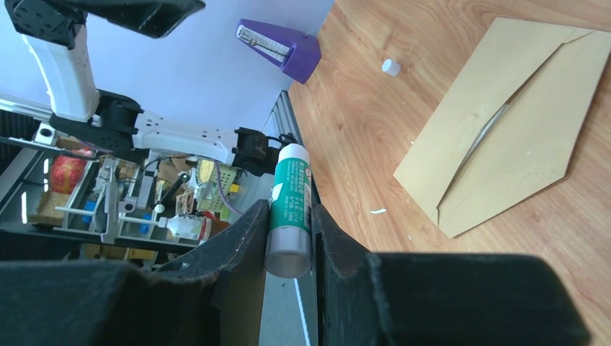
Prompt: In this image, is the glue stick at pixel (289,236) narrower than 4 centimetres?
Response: Yes

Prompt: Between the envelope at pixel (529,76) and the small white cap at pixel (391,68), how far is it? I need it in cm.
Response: About 20.4 centimetres

